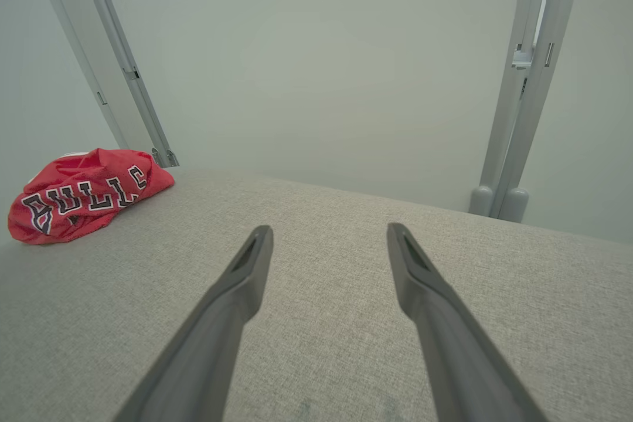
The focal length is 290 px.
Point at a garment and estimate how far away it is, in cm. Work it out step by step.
Pixel: (85, 196)
Edge pixels: (69, 155), (101, 228)
Span in pixels = √((101 − 69)² + (228 − 155)²) = 80 px
Physical span ≈ 9.8 cm
Distance = focal length × physical span / span in pixels = 290 × 9.8 / 80 = 35.5 cm
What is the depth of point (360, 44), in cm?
51.0
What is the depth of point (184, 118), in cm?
79.6
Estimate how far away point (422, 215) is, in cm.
30.7
